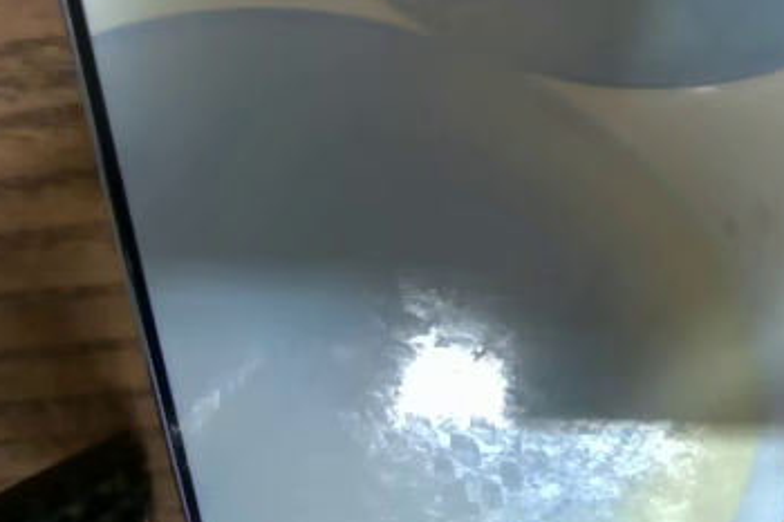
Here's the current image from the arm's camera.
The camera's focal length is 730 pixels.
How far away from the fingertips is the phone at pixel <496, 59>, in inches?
2.2 in.

